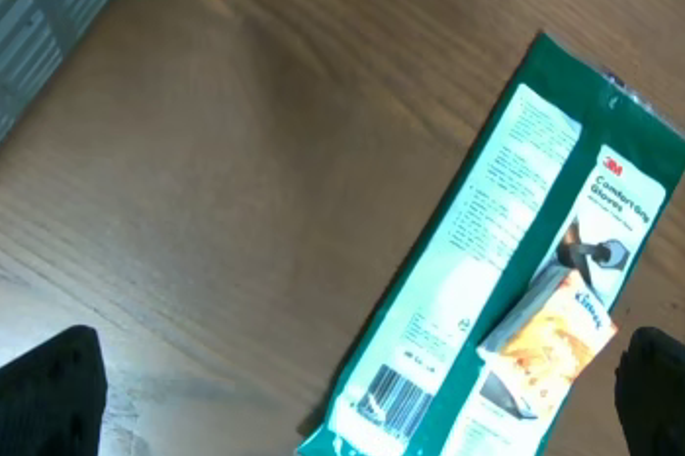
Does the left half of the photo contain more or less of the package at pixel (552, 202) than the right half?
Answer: less
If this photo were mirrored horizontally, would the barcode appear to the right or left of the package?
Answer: right
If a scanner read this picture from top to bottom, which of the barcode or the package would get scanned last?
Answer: the barcode
